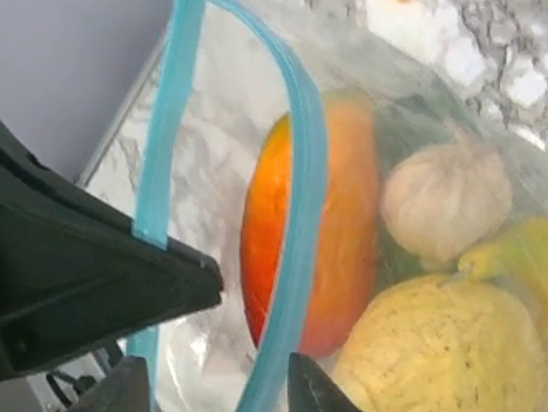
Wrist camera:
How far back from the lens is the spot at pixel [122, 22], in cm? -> Somewhere near 61.8 cm.
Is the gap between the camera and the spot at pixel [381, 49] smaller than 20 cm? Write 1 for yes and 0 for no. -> 0
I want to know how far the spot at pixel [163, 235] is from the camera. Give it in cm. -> Looks like 23.6 cm.
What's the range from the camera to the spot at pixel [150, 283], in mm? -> 233 mm.
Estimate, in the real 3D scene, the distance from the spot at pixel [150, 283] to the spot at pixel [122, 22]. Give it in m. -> Estimated: 0.443 m.
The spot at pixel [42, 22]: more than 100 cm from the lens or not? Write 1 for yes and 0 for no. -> 0
